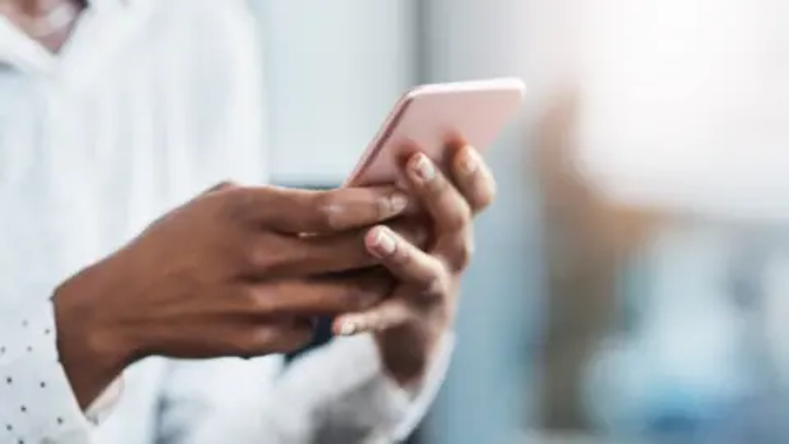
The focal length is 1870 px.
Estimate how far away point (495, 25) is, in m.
1.006
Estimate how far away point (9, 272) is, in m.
0.892
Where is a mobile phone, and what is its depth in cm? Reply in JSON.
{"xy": [438, 125], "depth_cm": 87.7}
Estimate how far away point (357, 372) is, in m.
0.971
